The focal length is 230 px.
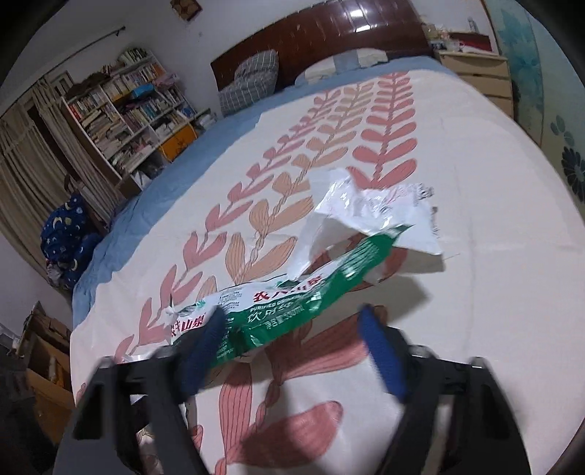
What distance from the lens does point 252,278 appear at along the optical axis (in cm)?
21.8

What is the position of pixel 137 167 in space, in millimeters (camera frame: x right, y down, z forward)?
(-1317, -709, 1488)

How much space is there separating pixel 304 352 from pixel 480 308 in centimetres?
11.3

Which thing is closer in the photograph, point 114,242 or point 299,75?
point 114,242

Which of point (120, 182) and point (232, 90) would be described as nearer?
point (232, 90)

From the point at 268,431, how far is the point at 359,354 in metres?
0.07

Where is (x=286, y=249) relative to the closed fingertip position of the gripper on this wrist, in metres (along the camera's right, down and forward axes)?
(-0.007, -0.038, 0.095)

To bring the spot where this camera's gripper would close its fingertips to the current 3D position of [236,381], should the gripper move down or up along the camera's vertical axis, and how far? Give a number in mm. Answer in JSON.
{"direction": "down", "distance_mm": 57}

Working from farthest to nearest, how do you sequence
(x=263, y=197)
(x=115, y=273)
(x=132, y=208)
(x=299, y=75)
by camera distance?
(x=299, y=75) → (x=132, y=208) → (x=115, y=273) → (x=263, y=197)

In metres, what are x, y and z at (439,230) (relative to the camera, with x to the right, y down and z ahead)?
(0.112, -0.016, 0.145)

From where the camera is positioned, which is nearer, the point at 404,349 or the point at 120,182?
the point at 404,349

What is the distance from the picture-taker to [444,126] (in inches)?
9.21

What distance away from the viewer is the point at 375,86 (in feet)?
1.60

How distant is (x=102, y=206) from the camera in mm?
1541

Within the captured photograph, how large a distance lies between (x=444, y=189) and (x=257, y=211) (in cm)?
23.1

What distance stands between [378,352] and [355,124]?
16.39 inches

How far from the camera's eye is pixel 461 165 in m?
0.17

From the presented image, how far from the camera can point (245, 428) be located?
108 millimetres

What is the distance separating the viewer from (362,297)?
0.14 metres

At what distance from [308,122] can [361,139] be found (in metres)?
0.23

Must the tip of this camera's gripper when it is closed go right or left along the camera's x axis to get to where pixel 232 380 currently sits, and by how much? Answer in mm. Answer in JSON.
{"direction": "left", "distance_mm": 44}

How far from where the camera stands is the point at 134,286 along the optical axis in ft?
1.12

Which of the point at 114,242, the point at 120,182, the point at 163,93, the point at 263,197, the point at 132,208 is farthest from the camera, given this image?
the point at 163,93

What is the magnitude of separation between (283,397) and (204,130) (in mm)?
2384

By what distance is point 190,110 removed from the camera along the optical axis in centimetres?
200.3

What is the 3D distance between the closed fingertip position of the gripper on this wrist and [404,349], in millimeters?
68

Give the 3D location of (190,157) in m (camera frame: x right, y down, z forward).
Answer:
(-0.514, -0.471, 0.986)
